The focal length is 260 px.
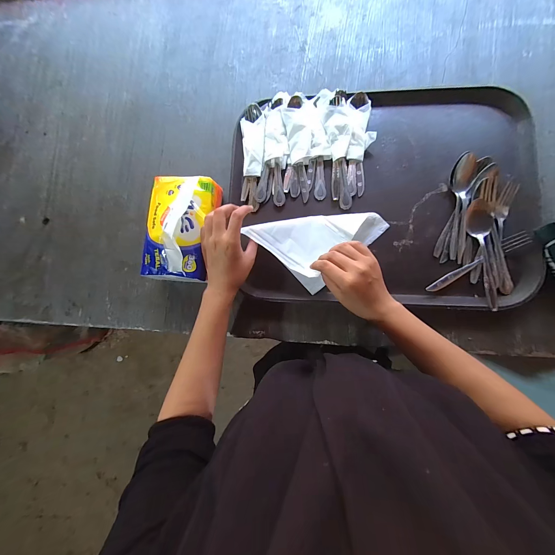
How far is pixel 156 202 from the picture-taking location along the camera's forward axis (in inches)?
17.12

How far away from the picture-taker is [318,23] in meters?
0.502

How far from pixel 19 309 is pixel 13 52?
565mm

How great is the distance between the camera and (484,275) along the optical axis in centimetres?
40.6

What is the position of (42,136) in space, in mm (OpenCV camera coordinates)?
(-503, -301, 548)

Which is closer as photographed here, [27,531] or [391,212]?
[391,212]

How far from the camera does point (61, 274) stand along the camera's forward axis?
520mm

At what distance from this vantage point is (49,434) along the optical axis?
4.440 feet

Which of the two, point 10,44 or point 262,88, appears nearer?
point 262,88

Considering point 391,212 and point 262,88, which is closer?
point 391,212

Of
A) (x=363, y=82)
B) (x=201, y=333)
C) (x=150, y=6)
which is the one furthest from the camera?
(x=150, y=6)

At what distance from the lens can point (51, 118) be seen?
1.804 feet

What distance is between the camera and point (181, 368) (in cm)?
37.5

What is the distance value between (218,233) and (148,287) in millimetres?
210

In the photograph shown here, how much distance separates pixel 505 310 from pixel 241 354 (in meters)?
1.213

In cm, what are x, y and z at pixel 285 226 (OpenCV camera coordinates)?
(1.4, -8.7, 43.8)

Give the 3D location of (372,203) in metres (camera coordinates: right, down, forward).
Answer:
(0.162, -0.126, 0.441)

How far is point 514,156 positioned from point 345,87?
12.32 inches

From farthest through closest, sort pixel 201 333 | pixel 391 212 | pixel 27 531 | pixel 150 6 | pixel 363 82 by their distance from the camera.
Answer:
pixel 27 531 > pixel 150 6 > pixel 363 82 > pixel 391 212 > pixel 201 333

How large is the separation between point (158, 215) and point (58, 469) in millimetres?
1681

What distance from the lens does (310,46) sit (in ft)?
1.642

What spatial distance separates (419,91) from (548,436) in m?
0.538

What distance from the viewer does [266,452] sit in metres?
0.192
